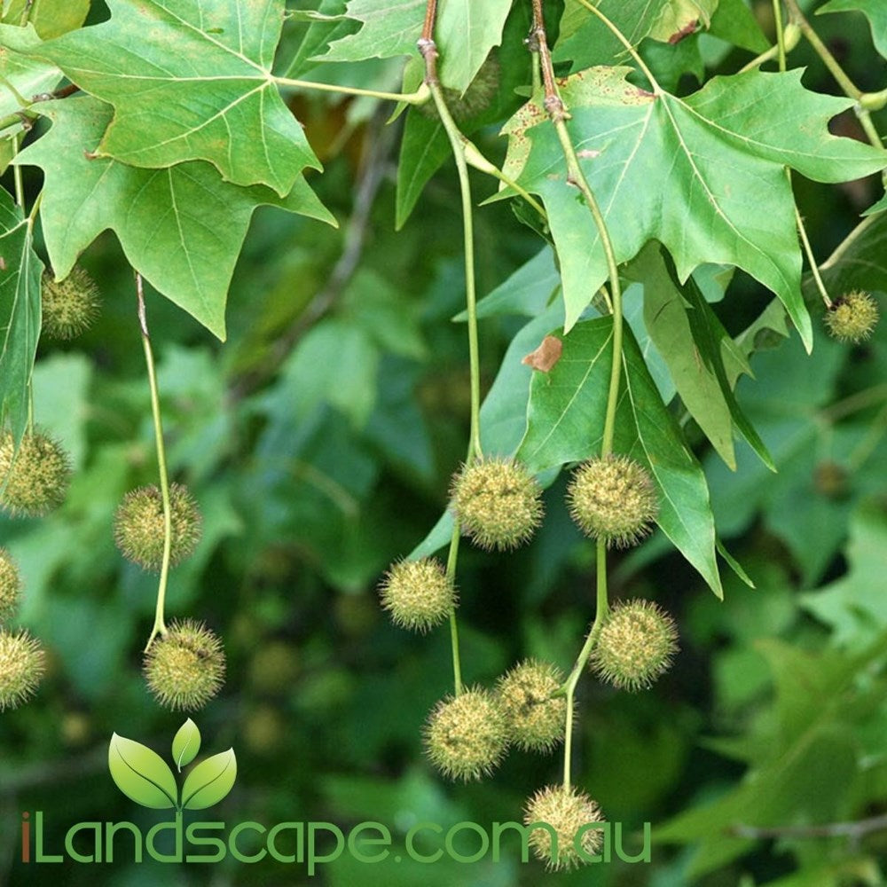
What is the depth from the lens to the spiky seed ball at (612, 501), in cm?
81.5
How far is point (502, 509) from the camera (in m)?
0.818
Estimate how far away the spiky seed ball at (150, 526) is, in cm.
86.8
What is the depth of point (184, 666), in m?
0.845
